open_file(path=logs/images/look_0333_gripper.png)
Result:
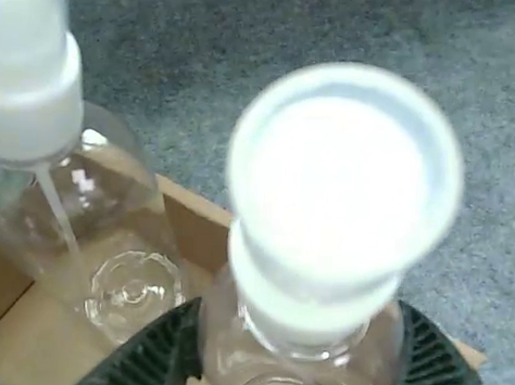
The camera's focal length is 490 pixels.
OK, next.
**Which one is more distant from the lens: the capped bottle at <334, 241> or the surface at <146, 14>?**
The surface at <146, 14>

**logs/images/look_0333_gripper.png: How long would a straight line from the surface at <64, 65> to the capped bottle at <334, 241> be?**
54 millimeters

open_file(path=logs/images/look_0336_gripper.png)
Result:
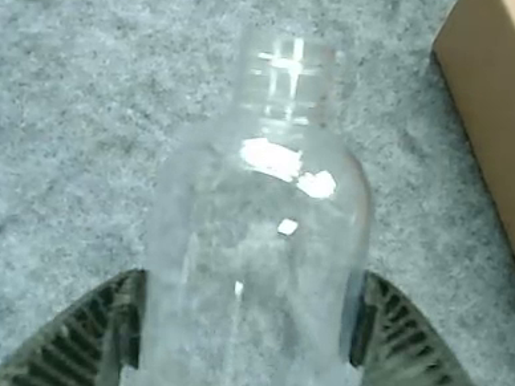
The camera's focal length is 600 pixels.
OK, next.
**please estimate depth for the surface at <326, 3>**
210 millimeters

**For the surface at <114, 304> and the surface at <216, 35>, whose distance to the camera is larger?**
The surface at <216, 35>

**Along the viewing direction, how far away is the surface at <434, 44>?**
203 millimeters

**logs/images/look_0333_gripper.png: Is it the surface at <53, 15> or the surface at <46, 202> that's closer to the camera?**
The surface at <53, 15>

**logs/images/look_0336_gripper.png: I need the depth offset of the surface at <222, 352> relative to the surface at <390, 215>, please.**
-49 millimeters

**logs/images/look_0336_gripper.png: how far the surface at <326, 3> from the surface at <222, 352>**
131 millimeters

